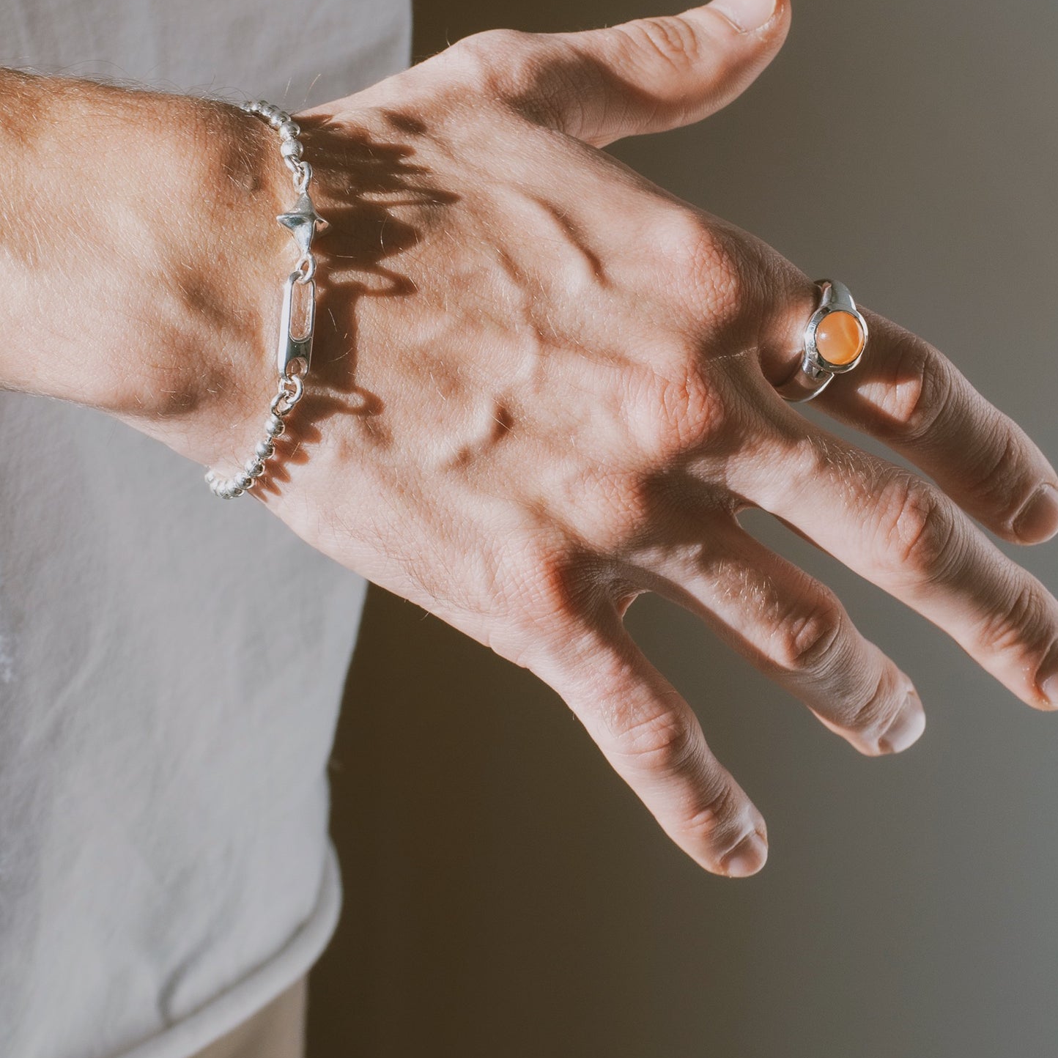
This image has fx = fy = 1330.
**Question:** Compute the real length of the silver clasp located at (x=297, y=320). (in m) Round it. Just the number.
**Answer:** 0.02

**Question:** If you measured the beaded silver bracelet located at (x=291, y=307) with a tape, what would you get along its longest side, in m? Round it. Just the number.
**Answer:** 0.06

**Question:** Tell me how far into the scene the beaded silver bracelet located at (x=291, y=307) sits, measured from the camera. (in m) Round it. Just the number.
**Answer:** 0.22

